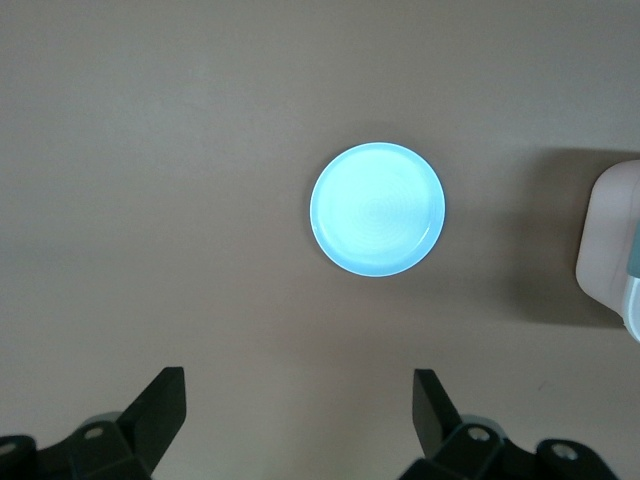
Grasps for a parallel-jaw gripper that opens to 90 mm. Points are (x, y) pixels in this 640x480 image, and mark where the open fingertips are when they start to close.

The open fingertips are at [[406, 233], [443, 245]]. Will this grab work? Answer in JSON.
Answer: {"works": true}

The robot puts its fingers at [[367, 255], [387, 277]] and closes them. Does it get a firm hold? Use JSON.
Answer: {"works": false, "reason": "slips"}

